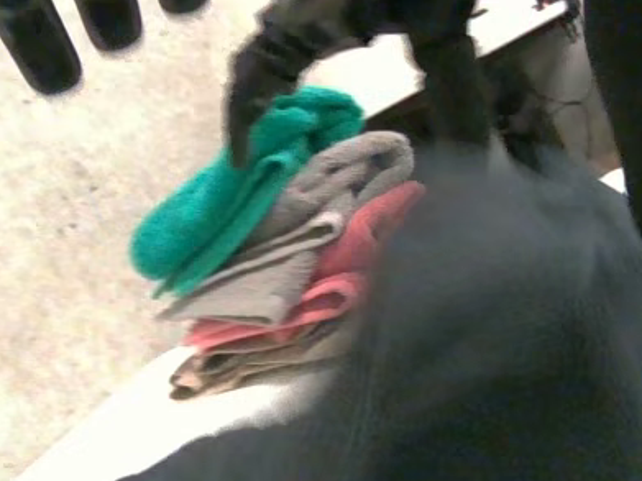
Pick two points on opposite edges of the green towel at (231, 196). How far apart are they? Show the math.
True size ≈ 23.4 cm
Endpoints: (146, 276), (344, 94)
Size in the image = √((344 - 146)² + (276 - 94)²) = 269 px
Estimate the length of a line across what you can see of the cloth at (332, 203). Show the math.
True size ≈ 21.8 cm
Endpoints: (219, 319), (400, 135)
Size in the image = √((400 - 219)² + (319 - 135)²) = 258 px
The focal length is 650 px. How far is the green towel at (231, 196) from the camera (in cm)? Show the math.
Depth = focal length · true size / size in the image = 650 · 23.4 / 269 = 56.5 cm
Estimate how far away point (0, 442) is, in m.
0.67
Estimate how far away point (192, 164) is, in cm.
110.5
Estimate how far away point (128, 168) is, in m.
0.97
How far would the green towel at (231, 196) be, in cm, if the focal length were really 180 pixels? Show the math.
Depth = focal length · true size / size in the image = 180 · 23.4 / 269 = 15.7 cm
